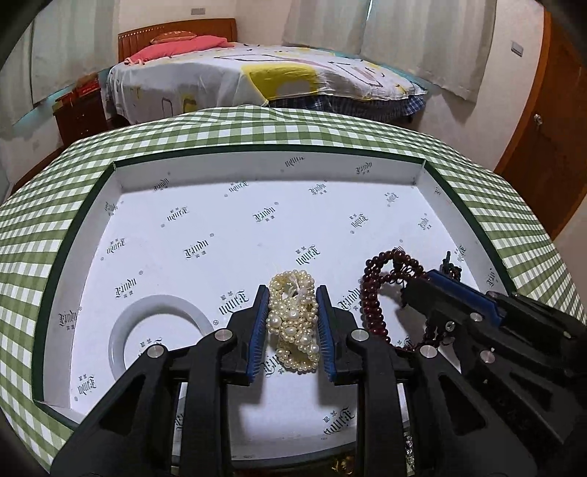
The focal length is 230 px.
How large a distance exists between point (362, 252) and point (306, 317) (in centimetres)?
7.3

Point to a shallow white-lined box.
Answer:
(87, 207)

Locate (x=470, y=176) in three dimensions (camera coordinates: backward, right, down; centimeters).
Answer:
(-30.6, 32.1, -10.9)

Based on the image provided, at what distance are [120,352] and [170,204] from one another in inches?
4.90

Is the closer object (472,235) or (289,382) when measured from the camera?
(289,382)

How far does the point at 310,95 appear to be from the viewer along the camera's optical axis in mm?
489

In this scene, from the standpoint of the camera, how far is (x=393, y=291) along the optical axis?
141 millimetres

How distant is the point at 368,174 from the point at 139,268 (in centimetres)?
22.2

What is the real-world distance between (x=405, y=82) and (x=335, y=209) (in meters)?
1.42

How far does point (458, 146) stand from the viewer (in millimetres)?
1184

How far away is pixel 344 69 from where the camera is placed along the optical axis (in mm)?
706

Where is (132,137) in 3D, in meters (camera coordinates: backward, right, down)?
(-0.245, -0.236, -0.145)

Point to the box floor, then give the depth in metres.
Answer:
(339, 269), 0.149 metres

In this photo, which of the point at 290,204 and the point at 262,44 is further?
the point at 262,44

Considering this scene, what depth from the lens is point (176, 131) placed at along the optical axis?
25.5cm

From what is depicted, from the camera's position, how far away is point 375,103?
763mm

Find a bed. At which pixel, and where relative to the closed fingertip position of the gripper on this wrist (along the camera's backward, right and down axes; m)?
[256, 73], offset (-0.232, -0.073, -0.361)

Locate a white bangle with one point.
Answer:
(161, 303)

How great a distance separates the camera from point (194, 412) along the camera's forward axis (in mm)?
41

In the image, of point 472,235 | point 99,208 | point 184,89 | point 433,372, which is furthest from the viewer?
point 184,89

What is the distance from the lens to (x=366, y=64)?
3.504 feet
